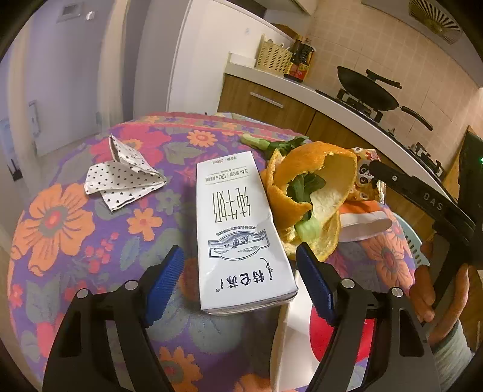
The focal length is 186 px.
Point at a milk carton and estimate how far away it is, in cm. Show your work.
Position in the image: (239, 229)
Endpoints: (197, 243), (275, 225)
Apparent span = sqrt((275 - 197)^2 + (243 - 225)^2) = 80 px
Physical span ≈ 5.2 cm
Depth = focal length * physical span / apparent span = 186 * 5.2 / 80 = 12.1 cm
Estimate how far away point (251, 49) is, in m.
0.612
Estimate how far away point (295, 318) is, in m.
0.106
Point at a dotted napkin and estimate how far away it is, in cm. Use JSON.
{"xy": [124, 175], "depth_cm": 17.5}
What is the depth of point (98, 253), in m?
0.117
